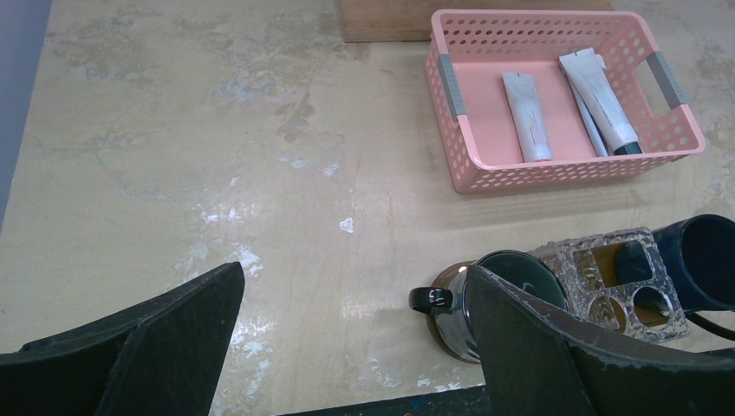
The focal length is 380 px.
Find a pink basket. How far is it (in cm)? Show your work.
Location: (488, 42)
Edge pixels: (433, 103), (675, 80)
Apparent size = √((675 − 433)² + (103 − 80)²) = 243 px
True size ≈ 29.5 cm
Distance = focal length × true size / apparent size = 380 × 29.5 / 243 = 46.1 cm
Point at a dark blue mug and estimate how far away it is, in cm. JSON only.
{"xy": [695, 242], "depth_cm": 38.2}
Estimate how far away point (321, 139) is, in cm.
44.6
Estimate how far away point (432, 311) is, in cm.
32.3
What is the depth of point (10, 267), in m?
0.352
